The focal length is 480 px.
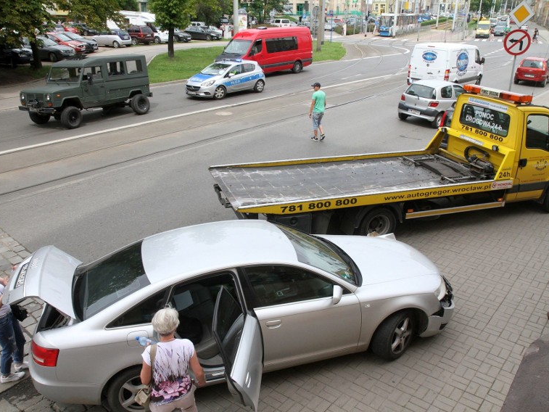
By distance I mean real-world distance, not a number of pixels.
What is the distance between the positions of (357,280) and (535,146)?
212 inches

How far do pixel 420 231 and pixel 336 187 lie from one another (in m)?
1.80

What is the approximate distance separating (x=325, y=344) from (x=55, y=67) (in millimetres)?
14147

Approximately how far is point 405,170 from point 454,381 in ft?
15.2

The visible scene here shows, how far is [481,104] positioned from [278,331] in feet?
21.1

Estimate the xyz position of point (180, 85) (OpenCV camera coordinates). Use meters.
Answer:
(-4.78, -6.12, 24.12)

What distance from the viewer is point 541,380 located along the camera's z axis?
480 cm

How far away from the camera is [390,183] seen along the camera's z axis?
8.03 meters

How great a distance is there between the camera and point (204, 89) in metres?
19.7

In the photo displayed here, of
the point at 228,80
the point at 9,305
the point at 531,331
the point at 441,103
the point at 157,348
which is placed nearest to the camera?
the point at 157,348

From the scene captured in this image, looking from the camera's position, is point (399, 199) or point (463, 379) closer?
point (463, 379)

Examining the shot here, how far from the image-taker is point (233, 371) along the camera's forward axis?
324cm

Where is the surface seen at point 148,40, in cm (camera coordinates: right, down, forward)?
(-1128, -1474, 4243)

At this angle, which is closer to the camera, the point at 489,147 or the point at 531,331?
the point at 531,331

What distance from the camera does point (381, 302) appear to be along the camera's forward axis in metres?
4.70

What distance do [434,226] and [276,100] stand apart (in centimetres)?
1293

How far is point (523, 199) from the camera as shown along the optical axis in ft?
28.7

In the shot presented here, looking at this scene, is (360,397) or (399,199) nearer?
(360,397)

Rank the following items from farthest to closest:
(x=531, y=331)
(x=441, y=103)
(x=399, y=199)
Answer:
(x=441, y=103) → (x=399, y=199) → (x=531, y=331)

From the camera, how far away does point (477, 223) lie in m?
8.74

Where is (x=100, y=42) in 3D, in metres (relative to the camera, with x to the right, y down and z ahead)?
(-14.32, -13.45, 38.99)

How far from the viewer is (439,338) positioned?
546cm

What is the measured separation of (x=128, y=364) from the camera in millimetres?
3941
